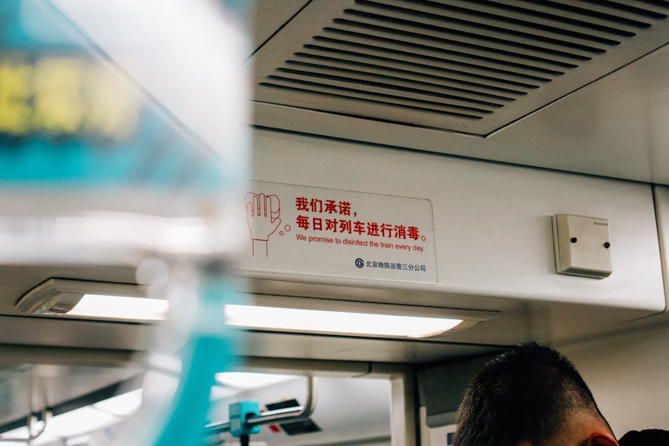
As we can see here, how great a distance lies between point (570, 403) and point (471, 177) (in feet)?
2.80

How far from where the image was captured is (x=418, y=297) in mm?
2150

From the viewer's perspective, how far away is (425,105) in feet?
6.14

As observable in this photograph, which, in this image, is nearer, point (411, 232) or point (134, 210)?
point (134, 210)

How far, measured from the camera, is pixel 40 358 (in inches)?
104

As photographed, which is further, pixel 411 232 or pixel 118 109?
pixel 411 232

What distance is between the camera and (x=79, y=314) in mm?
2100

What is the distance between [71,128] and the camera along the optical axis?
15.7 inches

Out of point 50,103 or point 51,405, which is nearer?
point 50,103

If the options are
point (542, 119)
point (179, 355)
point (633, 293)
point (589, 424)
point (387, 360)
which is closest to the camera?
point (179, 355)

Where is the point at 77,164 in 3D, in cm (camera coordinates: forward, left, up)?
(39, 13, 3)

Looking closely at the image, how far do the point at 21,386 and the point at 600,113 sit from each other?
243 cm

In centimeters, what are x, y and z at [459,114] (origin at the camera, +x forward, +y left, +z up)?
(194, -31, 27)

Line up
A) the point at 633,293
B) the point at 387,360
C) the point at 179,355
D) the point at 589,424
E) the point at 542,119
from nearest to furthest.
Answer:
the point at 179,355, the point at 589,424, the point at 542,119, the point at 633,293, the point at 387,360

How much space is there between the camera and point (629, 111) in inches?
76.6

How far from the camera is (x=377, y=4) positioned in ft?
4.64

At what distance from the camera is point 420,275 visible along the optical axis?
2.06 meters

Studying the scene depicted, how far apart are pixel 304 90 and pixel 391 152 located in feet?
1.37

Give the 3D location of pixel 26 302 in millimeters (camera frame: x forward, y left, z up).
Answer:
(1999, 794, -205)

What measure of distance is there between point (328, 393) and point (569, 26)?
151 inches

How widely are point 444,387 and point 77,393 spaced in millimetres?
1565

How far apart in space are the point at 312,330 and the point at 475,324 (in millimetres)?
528

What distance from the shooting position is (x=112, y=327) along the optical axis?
2432 millimetres
